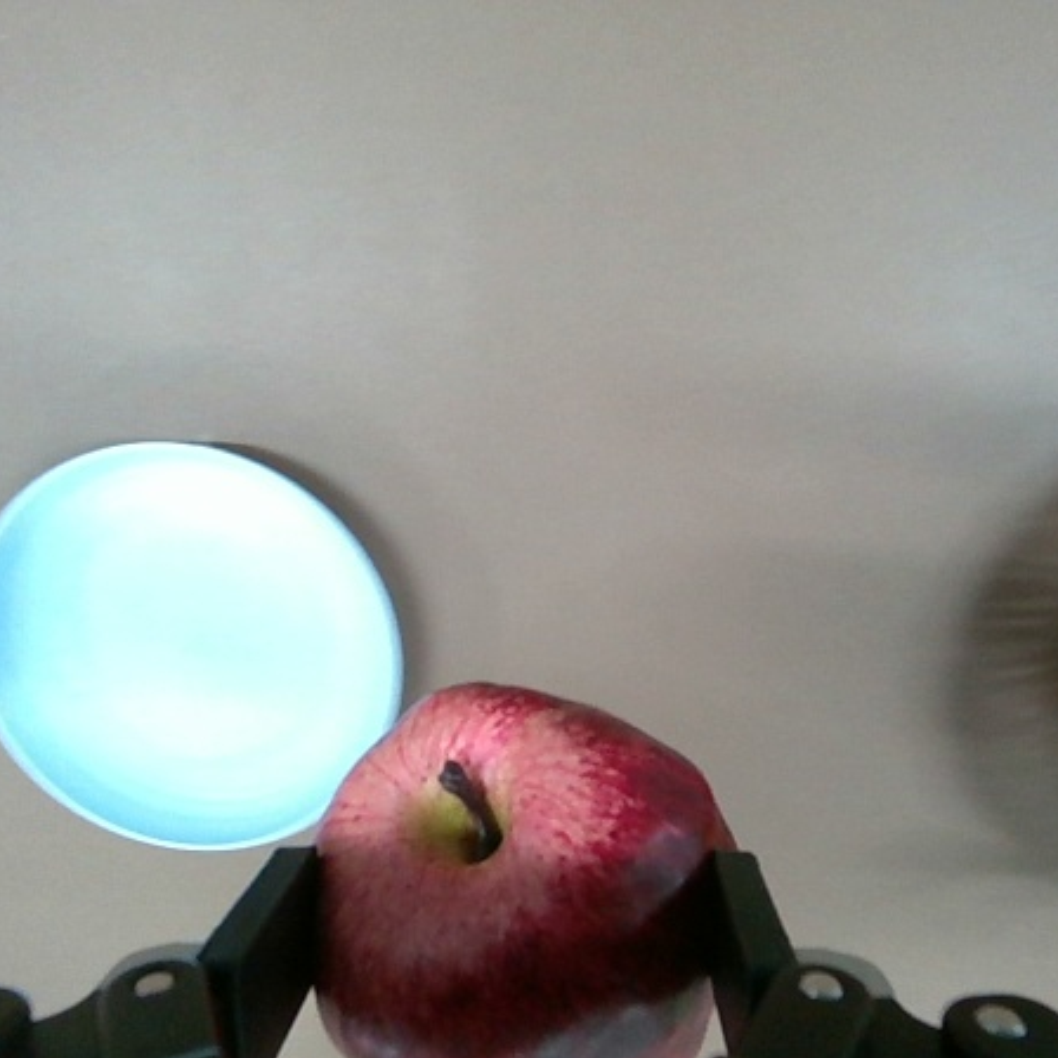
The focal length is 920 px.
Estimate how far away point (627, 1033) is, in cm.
13.0
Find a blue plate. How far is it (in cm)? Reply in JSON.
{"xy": [180, 631], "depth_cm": 44.0}
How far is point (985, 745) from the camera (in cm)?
45.6
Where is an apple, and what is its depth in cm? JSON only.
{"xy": [511, 978], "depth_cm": 12.5}
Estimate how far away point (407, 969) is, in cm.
12.8
